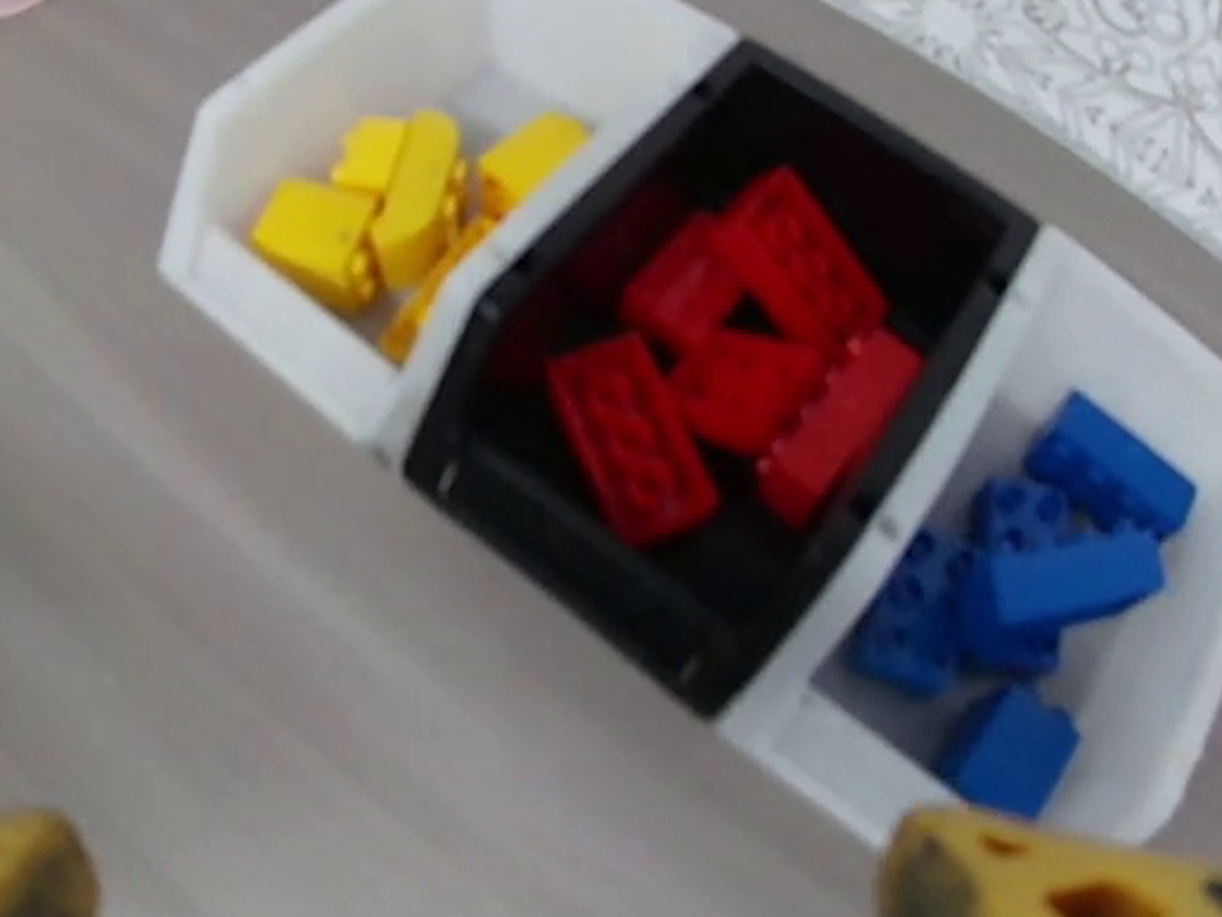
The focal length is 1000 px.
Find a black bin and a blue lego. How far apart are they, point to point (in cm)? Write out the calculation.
Black bin: at (489, 479), depth ≈ 28.6 cm
Blue lego: at (1085, 453), depth ≈ 28.8 cm
Offset in the image plane ≈ 20.1 cm
Depth offset = 28.8 - 28.6 = 0.2 cm
Distance = sqrt(offset in the image plane^2 + depth offset^2) = sqrt(20.1^2 + 0.2^2) = 20.1 cm
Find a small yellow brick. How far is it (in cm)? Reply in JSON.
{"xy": [370, 148], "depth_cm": 35.7}
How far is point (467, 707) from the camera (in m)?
0.296
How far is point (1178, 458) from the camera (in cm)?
28.1
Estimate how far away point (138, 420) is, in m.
0.346
